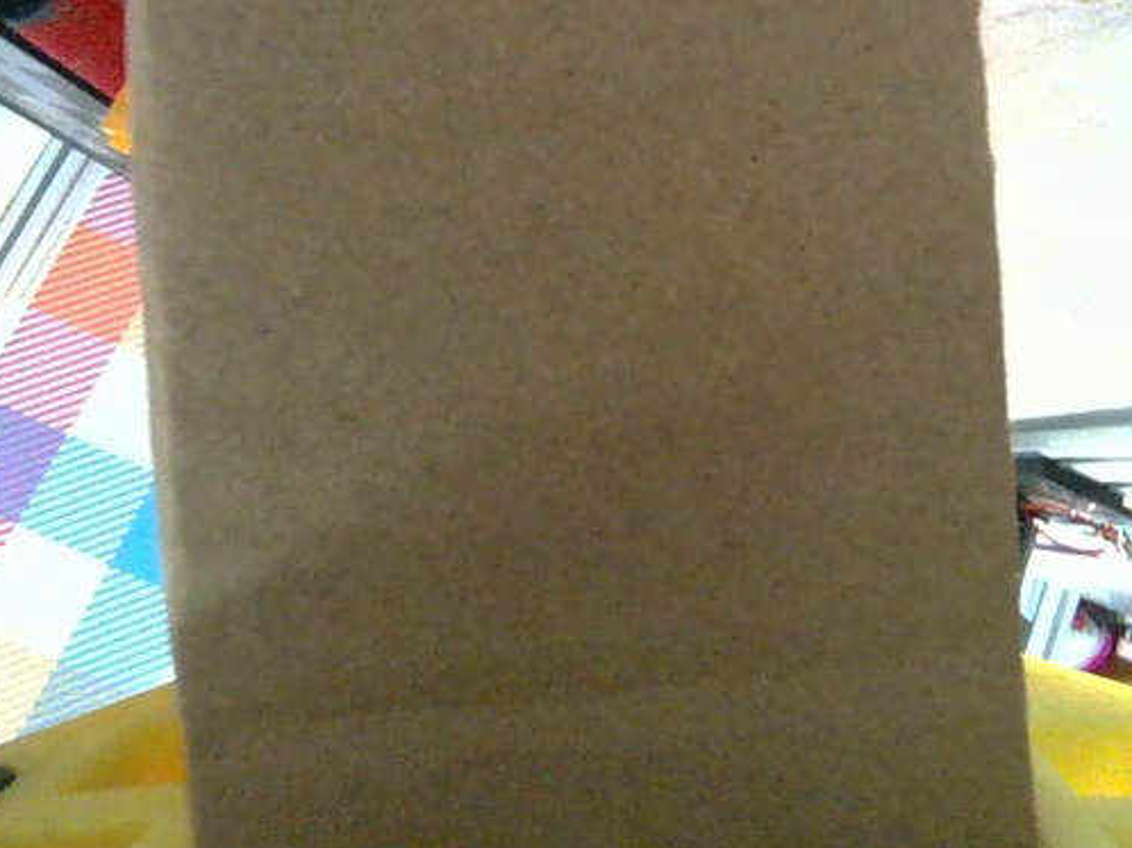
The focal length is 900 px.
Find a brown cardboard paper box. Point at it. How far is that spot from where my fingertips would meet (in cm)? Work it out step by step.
Where the fingertips would meet: pixel (644, 667), depth ≈ 9.3 cm
Brown cardboard paper box: pixel (562, 178), depth ≈ 5.3 cm
Ahead = object depth - fingertip depth = 5.3 - 9.3 = -4.0 cm
Right of the fingertips ≈ -0.6 cm
Down from the fingertips ≈ -4.4 cm
Distance = sqrt(ahead^2 + right^2 + down^2) = sqrt((-4.0)^2 + (-0.6)^2 + (-4.4)^2) = 6.0 cm
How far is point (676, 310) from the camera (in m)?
0.05
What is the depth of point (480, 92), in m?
0.05
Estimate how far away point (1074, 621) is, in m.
0.84
